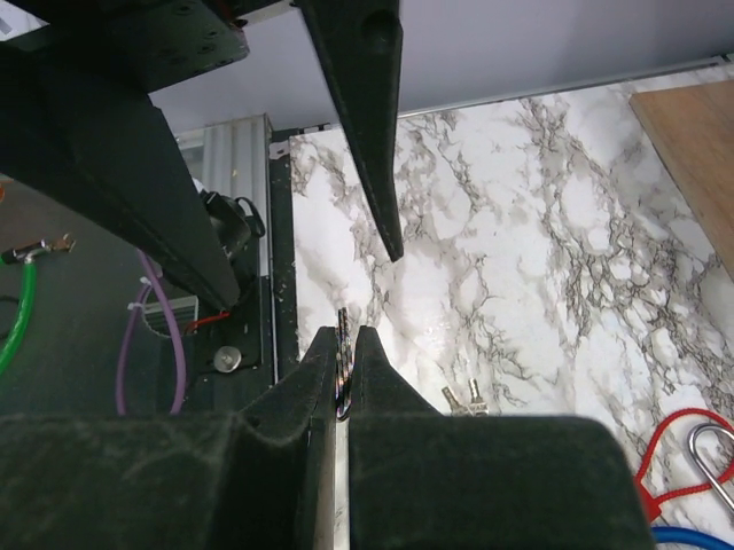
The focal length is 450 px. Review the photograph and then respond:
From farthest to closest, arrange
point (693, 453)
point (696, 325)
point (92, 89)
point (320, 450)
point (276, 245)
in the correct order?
point (276, 245) > point (696, 325) > point (693, 453) > point (92, 89) > point (320, 450)

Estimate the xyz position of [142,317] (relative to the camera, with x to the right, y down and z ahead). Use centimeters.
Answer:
(-26.4, 4.7, 52.0)

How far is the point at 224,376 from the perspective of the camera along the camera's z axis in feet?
1.559

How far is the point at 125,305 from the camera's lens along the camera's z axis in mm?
531

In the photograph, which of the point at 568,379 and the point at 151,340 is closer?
the point at 568,379

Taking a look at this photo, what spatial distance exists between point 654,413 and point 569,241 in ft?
0.653

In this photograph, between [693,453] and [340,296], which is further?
[340,296]

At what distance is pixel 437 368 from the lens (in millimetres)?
458

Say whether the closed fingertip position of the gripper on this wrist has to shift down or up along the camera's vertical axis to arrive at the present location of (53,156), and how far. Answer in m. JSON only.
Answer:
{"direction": "up", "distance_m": 0.047}

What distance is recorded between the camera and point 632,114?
60.1 cm

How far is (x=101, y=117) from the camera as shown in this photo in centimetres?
10.9

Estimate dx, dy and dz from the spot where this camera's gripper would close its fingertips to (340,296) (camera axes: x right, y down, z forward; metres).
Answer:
(-0.028, 0.002, 0.362)

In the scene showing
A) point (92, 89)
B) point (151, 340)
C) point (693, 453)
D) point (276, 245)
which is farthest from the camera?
point (276, 245)

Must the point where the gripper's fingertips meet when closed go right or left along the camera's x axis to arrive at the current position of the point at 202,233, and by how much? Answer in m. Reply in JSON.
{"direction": "left", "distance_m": 0.048}

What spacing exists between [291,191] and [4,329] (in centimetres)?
38.1

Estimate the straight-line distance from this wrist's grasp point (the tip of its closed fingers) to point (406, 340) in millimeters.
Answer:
333

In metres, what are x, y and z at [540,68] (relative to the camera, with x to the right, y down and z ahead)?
(0.252, -0.309, 0.658)

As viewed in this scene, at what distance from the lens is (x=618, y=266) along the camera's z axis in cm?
49.3

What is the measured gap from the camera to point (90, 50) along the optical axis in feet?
0.367

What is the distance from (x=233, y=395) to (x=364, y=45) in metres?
0.432

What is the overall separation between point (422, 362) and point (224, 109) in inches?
18.54

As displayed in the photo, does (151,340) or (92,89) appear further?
(151,340)

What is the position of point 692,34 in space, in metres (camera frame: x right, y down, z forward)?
(0.465, -0.351, 0.643)

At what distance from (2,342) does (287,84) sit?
1.590ft

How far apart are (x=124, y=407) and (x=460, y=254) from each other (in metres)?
0.400

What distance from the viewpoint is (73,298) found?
0.543 m

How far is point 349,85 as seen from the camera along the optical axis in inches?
3.99
